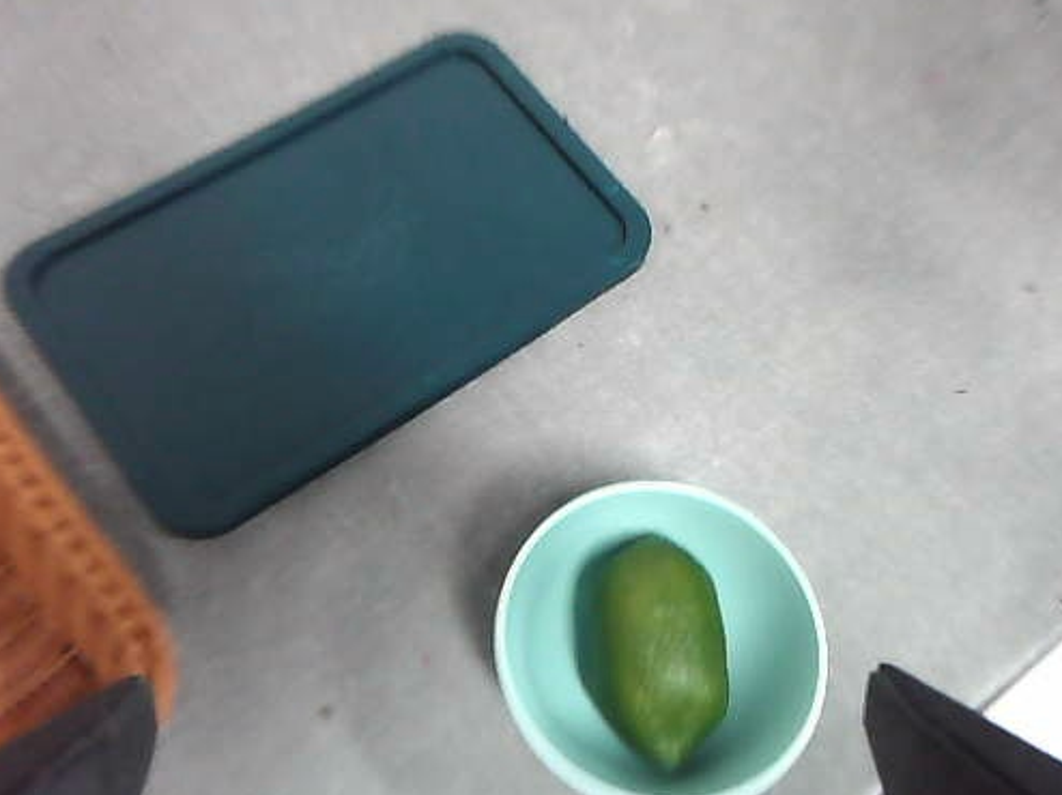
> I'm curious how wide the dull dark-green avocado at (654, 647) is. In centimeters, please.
4.7 centimeters.
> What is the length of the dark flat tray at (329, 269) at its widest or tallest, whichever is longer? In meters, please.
0.266 meters.
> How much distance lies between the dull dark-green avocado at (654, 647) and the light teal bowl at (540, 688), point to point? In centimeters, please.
4.9 centimeters.
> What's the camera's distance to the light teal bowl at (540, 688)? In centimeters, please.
37.7 centimeters.
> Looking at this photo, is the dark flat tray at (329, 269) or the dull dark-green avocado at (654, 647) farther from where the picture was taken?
The dark flat tray.
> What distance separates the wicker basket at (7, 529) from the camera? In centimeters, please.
36.1 centimeters.
